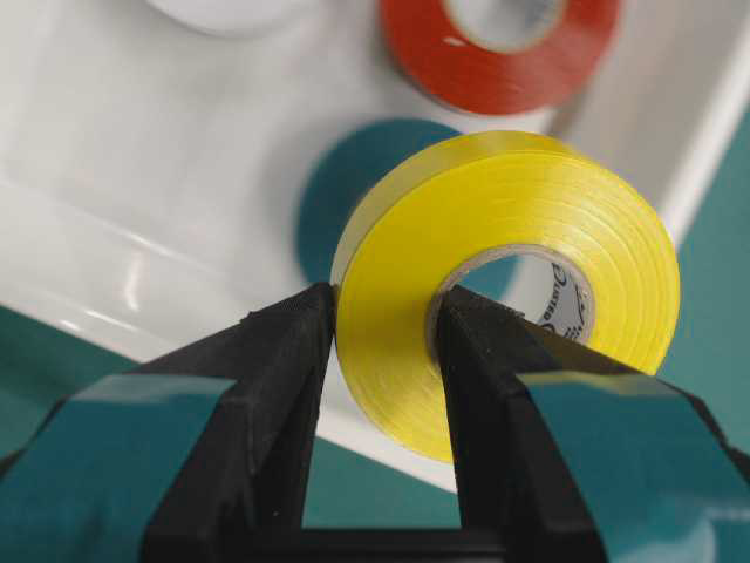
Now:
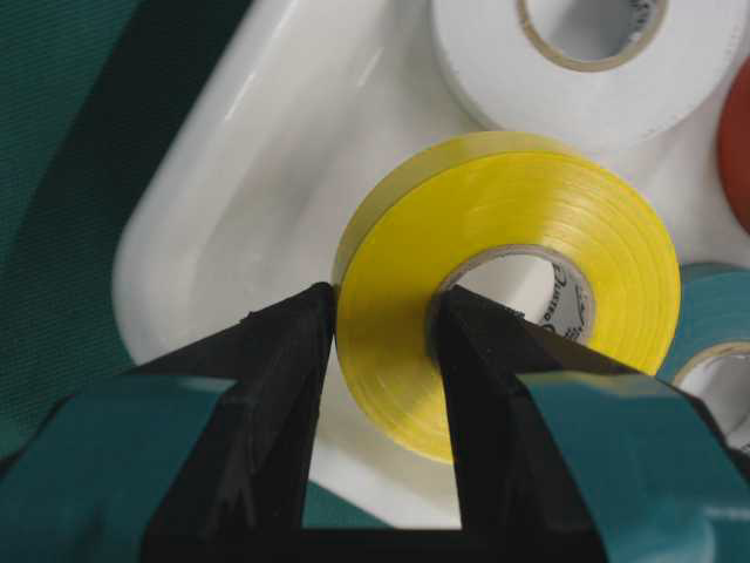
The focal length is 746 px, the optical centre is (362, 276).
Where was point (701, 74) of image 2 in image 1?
out of view
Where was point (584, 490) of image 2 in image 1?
on the gripper
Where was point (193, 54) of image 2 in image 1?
out of view
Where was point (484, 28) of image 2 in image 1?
out of view
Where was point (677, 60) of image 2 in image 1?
out of view
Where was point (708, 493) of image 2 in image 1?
on the gripper
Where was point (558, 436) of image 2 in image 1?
on the gripper
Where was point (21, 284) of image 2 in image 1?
out of view
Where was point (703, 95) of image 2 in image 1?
out of view
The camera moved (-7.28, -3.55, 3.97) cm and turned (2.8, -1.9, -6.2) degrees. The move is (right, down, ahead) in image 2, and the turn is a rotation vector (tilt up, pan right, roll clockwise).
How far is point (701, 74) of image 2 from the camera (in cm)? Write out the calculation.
Same point in image 1: out of view, so can't triangulate
Estimated depth ≈ 18.0 cm
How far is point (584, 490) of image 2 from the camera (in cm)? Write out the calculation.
Same point in image 1: it moves with the camera, so can't triangulate
Estimated depth ≈ 7.6 cm
